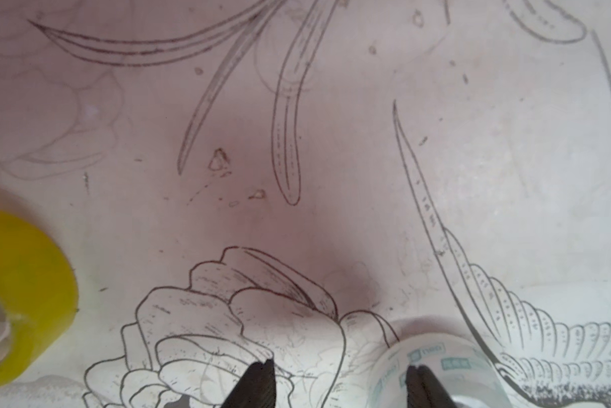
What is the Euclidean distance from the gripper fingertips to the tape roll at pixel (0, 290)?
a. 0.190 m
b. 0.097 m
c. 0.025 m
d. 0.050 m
b.

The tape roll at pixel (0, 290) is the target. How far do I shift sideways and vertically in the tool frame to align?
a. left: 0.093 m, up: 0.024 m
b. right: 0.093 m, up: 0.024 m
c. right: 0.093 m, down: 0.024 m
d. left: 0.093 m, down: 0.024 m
a.

